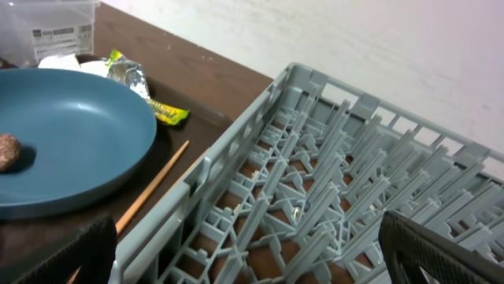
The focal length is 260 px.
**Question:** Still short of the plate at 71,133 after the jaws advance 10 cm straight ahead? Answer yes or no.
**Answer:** yes

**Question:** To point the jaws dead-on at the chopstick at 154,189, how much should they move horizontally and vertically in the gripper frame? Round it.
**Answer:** The gripper should go 10 cm left and 9 cm down.

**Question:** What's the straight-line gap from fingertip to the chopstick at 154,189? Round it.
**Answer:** Distance is 21 cm.

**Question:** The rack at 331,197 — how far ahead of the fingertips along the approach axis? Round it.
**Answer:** 12 cm more.

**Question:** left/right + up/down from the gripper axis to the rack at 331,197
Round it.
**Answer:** The alignment correction needed for the rack at 331,197 in the gripper's own frame is 7 cm right and 7 cm down.

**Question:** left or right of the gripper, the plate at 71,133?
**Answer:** Left!

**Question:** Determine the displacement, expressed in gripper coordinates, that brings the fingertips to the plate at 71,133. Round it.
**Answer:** The TCP reaches the plate at 71,133 after a tool-frame translation of 21 cm left, 5 cm down and 20 cm forward.

